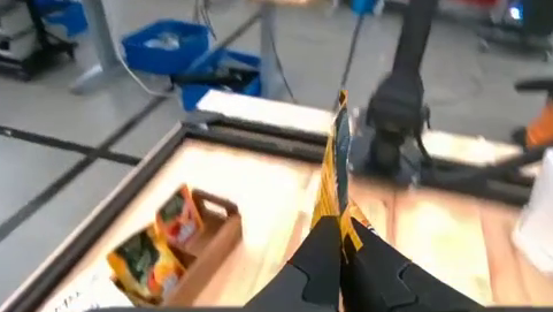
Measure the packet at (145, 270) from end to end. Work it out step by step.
Real span ≈ 7.6 cm
Edges: (126, 241), (164, 298)
Span in pixels = √((164 - 126)² + (298 - 241)²) = 69 px
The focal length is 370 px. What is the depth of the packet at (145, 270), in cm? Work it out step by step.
Depth = focal length × real span / span in pixels = 370 × 7.6 / 69 = 40.8 cm
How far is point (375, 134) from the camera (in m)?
0.618
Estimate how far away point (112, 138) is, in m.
2.134
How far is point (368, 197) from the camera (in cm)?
60.9
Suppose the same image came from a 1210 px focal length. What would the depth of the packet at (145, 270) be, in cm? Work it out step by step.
Depth = focal length × real span / span in pixels = 1210 × 7.6 / 69 = 133.3 cm
